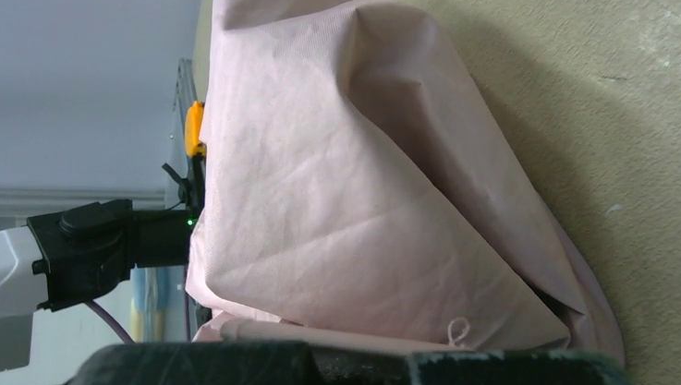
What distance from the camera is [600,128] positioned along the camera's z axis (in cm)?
8.8

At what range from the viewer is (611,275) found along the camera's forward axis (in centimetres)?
8.5

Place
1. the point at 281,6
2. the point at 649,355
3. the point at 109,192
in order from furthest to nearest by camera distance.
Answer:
the point at 109,192, the point at 281,6, the point at 649,355

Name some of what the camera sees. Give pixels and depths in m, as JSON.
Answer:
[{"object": "fabric", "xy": [357, 196], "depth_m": 0.083}]

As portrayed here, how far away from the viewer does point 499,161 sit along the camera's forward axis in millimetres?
91

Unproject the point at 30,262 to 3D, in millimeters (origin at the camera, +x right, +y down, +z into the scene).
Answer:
(-260, 59, 351)

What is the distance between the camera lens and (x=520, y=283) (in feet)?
0.268

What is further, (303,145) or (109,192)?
(109,192)

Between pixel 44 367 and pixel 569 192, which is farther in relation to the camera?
pixel 44 367

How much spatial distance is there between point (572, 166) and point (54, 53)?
65.9 cm

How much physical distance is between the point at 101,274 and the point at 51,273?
0.040 metres

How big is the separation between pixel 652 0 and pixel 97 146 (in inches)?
29.84

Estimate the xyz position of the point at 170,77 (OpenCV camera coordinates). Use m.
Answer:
(-0.259, -0.176, 0.633)

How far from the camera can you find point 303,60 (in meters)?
0.091

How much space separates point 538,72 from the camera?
102mm

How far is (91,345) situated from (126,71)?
0.945 metres

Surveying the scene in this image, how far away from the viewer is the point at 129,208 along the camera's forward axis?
414mm

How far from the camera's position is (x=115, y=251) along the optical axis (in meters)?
0.395
